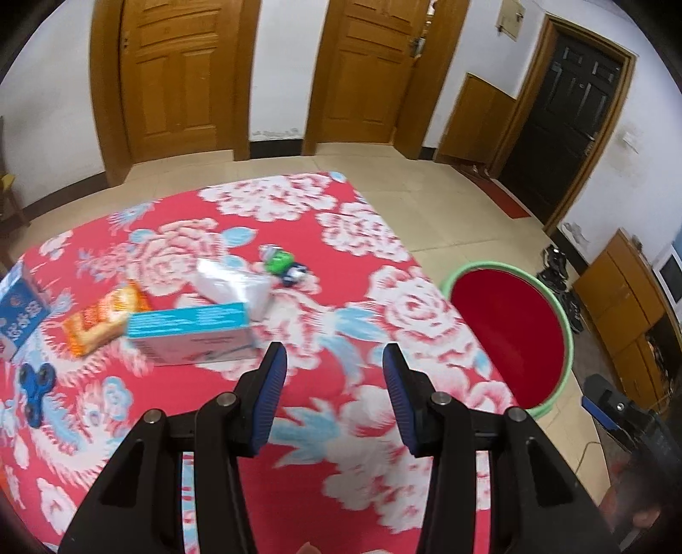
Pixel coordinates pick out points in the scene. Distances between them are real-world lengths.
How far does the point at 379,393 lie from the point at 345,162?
1.71m

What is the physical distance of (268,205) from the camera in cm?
31.2

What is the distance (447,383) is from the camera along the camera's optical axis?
7.84 inches

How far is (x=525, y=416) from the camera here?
0.06m

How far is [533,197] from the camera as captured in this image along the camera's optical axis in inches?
73.94

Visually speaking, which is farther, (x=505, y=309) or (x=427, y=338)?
(x=505, y=309)

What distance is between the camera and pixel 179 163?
1365 millimetres

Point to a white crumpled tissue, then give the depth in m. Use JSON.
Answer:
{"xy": [235, 286], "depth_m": 0.194}

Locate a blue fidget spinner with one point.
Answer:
(36,384)

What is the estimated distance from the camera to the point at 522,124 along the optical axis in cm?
171.2

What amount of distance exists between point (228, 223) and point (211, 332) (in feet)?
0.56

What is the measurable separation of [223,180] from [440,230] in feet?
4.09

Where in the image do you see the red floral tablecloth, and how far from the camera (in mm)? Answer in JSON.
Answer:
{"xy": [324, 482], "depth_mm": 139}

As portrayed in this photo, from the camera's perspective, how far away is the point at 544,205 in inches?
70.05

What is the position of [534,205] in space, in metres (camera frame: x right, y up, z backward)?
(1.862, 0.725, -1.893)

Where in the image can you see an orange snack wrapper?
[105, 318]

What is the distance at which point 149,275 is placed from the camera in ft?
0.71

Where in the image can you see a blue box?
[19,315]

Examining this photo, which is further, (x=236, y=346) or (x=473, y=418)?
(x=236, y=346)

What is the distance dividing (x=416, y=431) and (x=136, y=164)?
6.934 ft

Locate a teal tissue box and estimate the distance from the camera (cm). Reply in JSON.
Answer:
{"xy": [192, 333], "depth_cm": 14.3}

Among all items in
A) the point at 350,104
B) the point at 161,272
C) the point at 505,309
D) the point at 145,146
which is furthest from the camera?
the point at 350,104

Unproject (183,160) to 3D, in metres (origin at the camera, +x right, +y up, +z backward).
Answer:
(-1.036, 0.814, -1.394)
